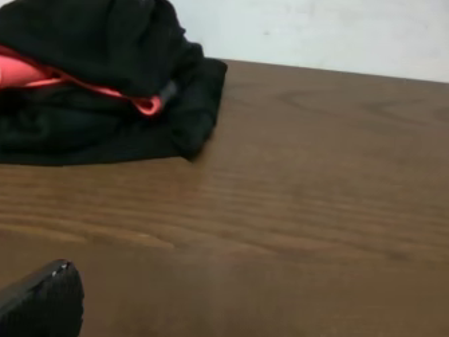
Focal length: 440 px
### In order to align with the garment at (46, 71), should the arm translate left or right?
left

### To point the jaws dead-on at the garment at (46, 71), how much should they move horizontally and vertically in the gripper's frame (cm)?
19.0 centimetres to the left, then 4.2 centimetres down

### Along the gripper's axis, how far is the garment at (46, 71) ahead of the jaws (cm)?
26.3 centimetres

